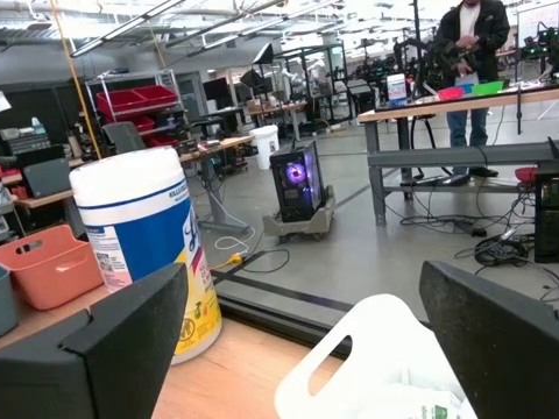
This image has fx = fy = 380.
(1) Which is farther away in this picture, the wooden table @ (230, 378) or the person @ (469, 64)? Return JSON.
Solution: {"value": "person"}
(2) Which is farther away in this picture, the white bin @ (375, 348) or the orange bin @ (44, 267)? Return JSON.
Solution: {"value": "orange bin"}
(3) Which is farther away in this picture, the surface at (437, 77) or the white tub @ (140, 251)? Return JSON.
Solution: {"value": "surface at (437, 77)"}
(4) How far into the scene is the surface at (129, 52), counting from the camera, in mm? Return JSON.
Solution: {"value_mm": 4043}
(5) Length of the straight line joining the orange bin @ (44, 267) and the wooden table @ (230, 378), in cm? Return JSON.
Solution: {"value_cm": 35.1}
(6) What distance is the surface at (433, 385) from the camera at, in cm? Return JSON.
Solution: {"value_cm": 30.3}
